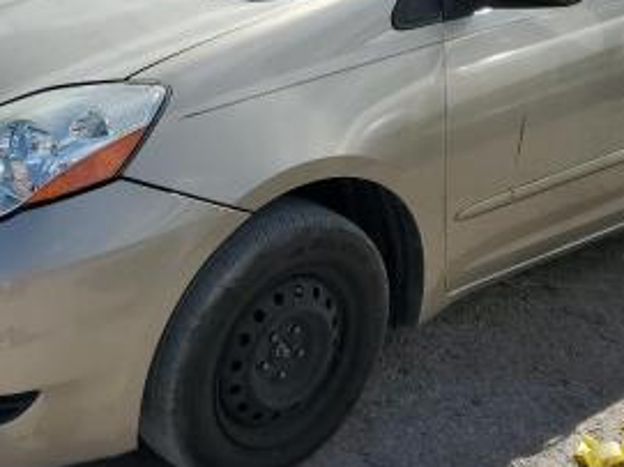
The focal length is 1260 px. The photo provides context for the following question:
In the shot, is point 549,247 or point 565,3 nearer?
point 565,3

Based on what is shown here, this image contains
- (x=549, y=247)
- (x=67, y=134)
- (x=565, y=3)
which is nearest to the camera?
(x=67, y=134)

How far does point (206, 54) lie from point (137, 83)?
0.56ft

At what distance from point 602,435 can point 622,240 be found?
1.37m

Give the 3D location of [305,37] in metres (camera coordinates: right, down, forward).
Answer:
(-0.02, -0.44, 2.79)

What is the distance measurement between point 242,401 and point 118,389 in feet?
1.18

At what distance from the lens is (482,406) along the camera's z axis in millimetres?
3462

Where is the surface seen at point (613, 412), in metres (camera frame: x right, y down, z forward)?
(0.82, 0.49, 3.48)

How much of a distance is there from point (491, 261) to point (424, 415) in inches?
17.7

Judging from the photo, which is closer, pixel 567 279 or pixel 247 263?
pixel 247 263

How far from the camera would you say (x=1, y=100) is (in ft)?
8.49

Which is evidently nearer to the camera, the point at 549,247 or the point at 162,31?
the point at 162,31

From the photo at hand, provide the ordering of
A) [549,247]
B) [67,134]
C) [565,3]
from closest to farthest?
[67,134] → [565,3] → [549,247]

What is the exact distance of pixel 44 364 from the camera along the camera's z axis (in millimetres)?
2510

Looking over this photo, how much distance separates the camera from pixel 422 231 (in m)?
3.12

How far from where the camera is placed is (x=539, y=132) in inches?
130

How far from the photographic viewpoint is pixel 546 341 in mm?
3821

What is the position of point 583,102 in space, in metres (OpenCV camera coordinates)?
(0.74, -0.36, 3.41)

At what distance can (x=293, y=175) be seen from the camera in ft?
8.97

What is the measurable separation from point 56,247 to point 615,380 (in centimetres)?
186

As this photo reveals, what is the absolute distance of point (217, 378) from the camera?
2821 millimetres

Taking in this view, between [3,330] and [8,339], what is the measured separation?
23 millimetres

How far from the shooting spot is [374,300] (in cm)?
308
